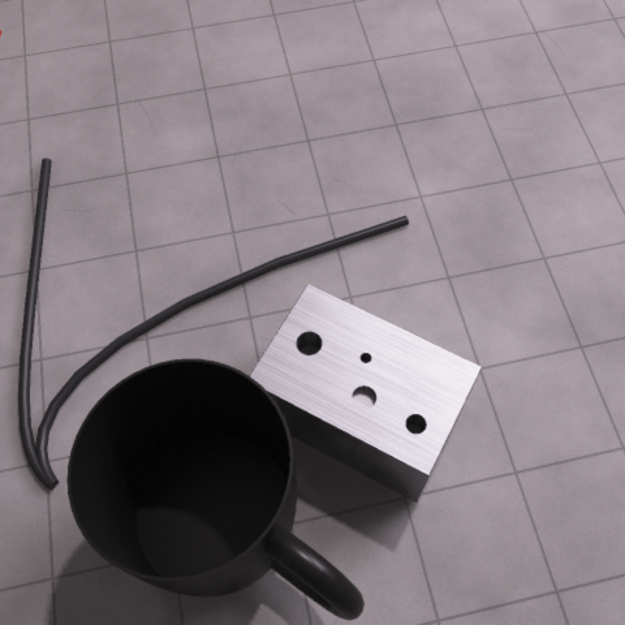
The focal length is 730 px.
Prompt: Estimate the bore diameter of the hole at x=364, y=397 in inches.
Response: About 0.4 in.

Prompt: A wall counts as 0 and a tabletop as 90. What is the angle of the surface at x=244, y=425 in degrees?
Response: About 4°.

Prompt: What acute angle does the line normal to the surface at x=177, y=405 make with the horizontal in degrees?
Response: About 2°.

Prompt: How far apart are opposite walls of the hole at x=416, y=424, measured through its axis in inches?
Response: About 0.3 in.

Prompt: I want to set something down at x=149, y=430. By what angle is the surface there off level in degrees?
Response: About 87°.

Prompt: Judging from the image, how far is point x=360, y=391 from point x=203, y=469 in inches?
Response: About 3.1 in.

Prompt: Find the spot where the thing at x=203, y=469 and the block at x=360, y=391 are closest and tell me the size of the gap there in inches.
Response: About 0.3 in.

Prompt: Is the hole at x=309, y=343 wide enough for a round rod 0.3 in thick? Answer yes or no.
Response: Yes.

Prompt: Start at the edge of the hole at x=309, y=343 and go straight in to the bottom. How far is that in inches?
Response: About 0.6 in.

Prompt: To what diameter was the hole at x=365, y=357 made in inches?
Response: About 0.2 in.

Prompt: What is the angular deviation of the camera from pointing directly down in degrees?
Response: About 27°.

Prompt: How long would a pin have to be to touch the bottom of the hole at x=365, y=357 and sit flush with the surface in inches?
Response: About 0.3 in.

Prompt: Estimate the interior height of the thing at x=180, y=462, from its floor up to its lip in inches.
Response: About 3.0 in.

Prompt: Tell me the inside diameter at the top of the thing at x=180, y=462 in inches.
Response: About 2.8 in.

